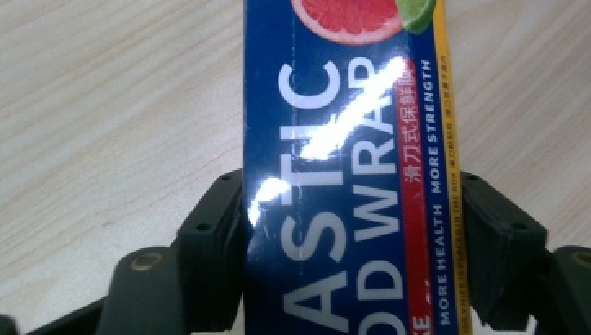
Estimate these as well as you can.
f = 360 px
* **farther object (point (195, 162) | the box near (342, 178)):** point (195, 162)
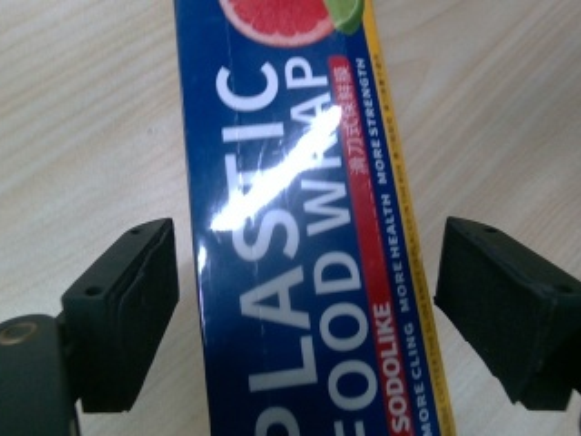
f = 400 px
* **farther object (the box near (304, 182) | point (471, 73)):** point (471, 73)
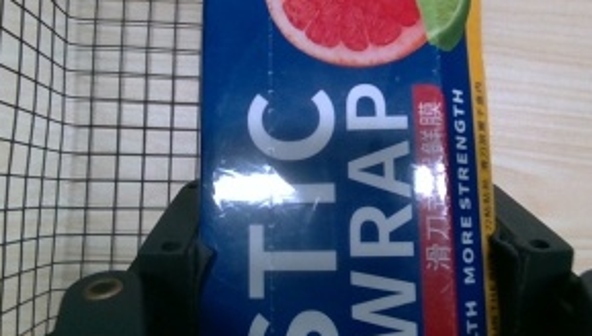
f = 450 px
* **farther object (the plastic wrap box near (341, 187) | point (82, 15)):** point (82, 15)
